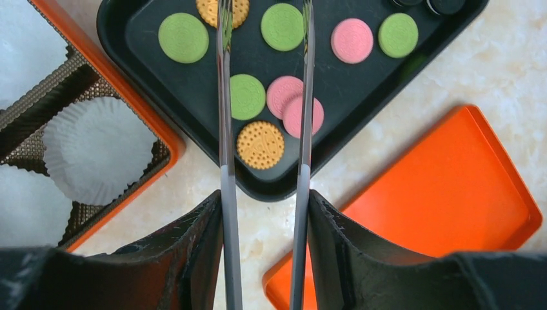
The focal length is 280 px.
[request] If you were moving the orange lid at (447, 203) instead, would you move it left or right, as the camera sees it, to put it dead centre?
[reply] Left
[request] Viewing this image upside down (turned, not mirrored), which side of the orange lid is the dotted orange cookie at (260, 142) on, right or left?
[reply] Right
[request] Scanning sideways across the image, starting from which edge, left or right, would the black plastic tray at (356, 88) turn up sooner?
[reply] Right
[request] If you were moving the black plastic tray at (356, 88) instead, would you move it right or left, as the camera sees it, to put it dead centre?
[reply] Left
